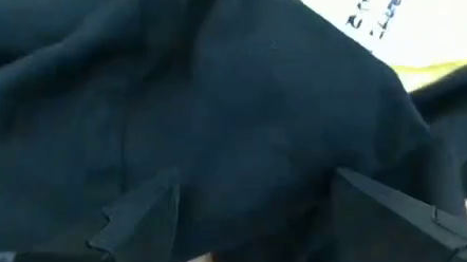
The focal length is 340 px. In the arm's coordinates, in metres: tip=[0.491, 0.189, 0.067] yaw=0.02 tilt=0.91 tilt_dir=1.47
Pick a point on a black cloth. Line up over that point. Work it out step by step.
Black cloth: pixel (156, 63)
Going straight down, the gripper lands at: (252, 179)
Offset right in the picture ≈ -0.034 m
Offset up in the picture ≈ 0.041 m
Picture right, in the arm's axes = (cos(yaw), sin(yaw)) = (cos(0.02), sin(0.02)) = (1.000, 0.020)
Picture up, in the arm's axes = (-sin(yaw), cos(yaw)) = (-0.020, 1.000)
Move = offset right × picture right + offset up × picture up = -0.034 × (1.000, 0.020) + 0.041 × (-0.020, 1.000) = (-0.035, 0.040) m
Goal = tip + move = (0.491, 0.189) + (-0.035, 0.040) = (0.456, 0.229) m
Distance to move = √((-0.035)² + 0.040²) = 0.053 m
Lined up before moving (within 0.02 m)? 0.053 ≥ 0.02, so no
